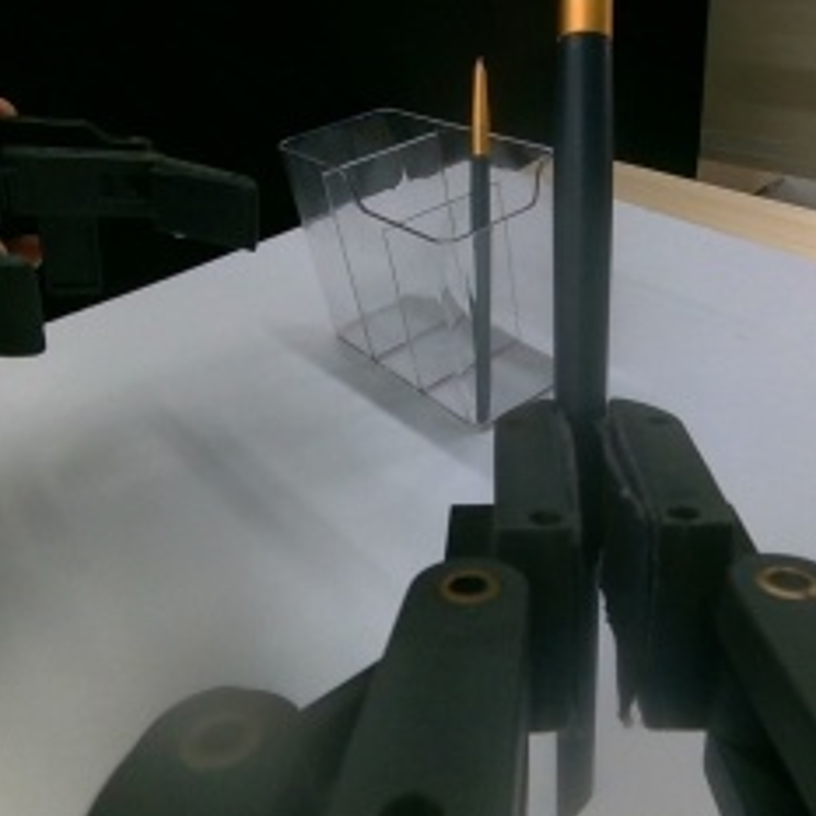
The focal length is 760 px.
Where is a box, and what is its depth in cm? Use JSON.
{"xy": [422, 264], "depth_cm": 28.6}
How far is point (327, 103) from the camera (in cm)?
85.5
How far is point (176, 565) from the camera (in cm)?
27.5
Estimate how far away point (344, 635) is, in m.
0.240
